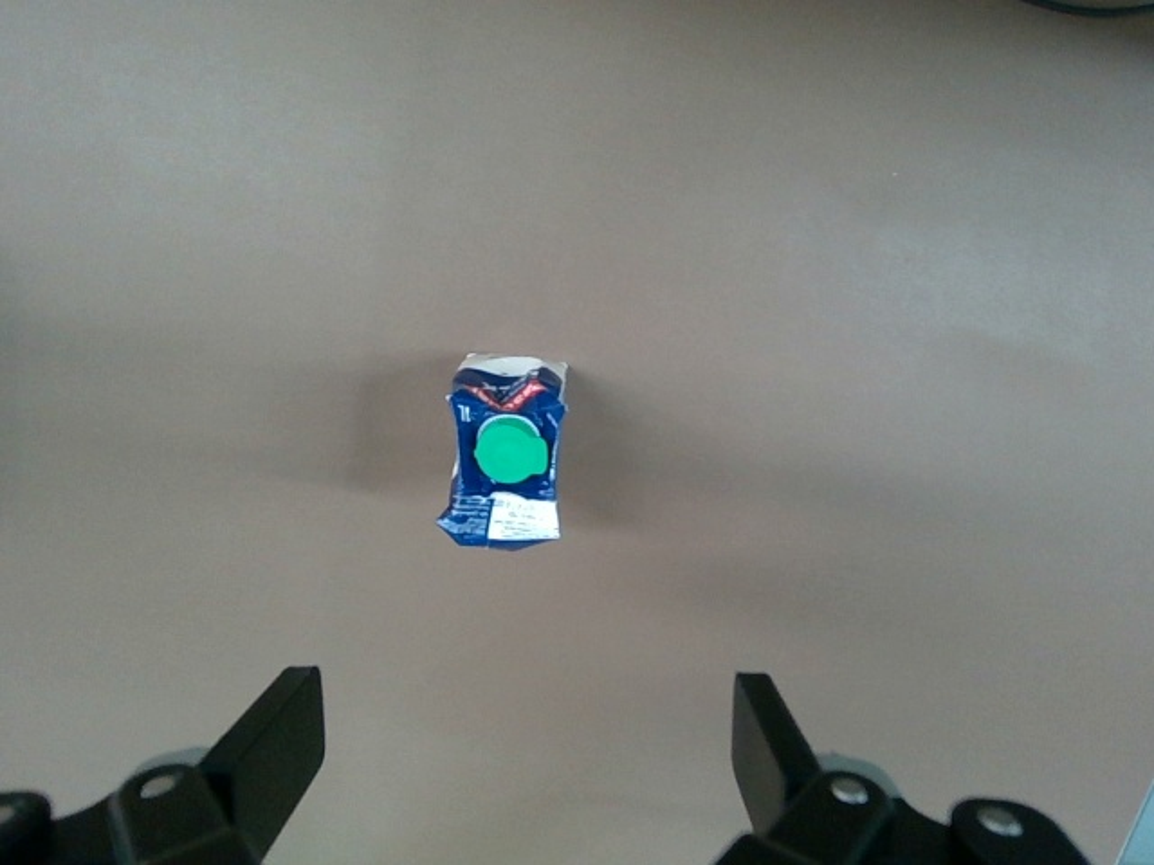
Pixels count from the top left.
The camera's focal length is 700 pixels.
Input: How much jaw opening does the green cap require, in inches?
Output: 1.3 inches
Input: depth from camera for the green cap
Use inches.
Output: 13.4 inches
